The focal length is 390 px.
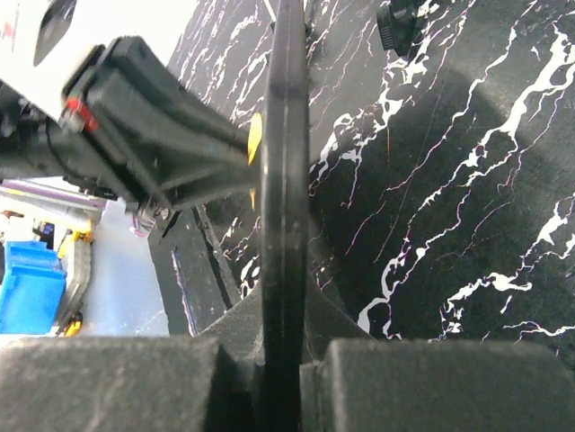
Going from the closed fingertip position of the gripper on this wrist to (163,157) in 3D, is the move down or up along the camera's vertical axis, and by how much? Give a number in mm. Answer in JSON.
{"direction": "up", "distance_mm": 57}

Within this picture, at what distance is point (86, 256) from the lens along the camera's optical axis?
90.8cm

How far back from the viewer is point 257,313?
0.306 ft

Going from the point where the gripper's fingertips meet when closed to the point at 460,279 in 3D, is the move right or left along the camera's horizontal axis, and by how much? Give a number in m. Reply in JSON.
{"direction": "right", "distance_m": 0.113}

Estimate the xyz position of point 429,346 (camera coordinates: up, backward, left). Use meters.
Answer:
(-0.012, -0.034, -0.013)

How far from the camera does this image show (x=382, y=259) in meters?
0.288

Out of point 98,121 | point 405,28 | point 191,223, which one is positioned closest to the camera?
point 98,121

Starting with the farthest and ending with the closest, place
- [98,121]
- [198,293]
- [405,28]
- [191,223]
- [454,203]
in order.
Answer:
[191,223] → [198,293] → [405,28] → [454,203] → [98,121]

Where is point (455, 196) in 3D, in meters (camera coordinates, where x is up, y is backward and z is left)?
(0.013, -0.254, -0.110)

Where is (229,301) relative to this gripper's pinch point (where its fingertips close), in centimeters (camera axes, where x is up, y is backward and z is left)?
(-7.6, -28.2, 5.8)

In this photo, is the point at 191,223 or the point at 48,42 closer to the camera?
the point at 48,42

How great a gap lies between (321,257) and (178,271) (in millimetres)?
278

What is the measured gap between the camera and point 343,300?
12.09 inches

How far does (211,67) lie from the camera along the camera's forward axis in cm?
62.2

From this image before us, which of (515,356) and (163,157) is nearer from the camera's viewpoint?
(515,356)

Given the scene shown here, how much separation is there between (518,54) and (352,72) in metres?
0.148

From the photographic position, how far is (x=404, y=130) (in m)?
0.298

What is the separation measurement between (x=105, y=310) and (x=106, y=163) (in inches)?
23.87

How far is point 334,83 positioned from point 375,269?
19.0cm

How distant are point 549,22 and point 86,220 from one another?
3.196ft

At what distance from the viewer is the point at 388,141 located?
30.8 cm

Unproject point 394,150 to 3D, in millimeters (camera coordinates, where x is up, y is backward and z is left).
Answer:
(51, -302, -83)

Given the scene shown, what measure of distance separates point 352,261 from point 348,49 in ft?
0.674

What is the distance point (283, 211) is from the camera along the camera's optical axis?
63 mm

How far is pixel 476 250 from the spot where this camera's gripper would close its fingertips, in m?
0.150

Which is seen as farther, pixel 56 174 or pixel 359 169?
pixel 359 169

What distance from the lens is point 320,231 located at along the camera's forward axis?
1.133 ft
